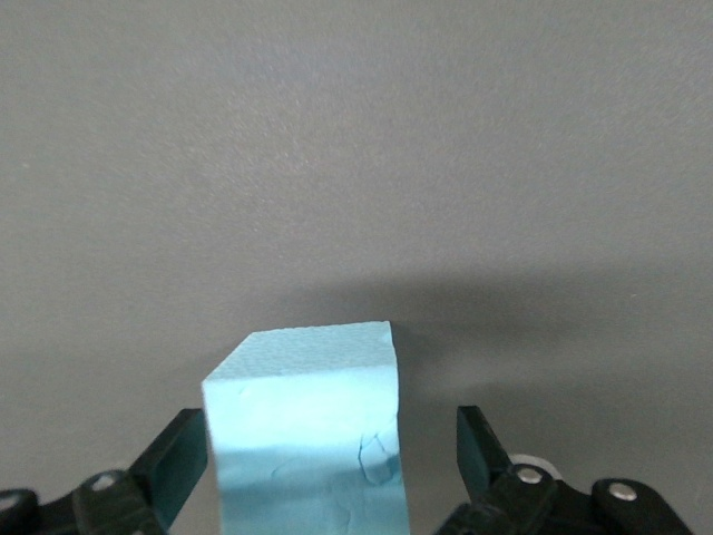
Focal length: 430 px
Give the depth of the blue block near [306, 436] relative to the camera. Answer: 123 millimetres
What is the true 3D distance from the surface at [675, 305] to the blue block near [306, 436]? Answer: 163 millimetres
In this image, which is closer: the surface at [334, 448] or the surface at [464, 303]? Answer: The surface at [334, 448]
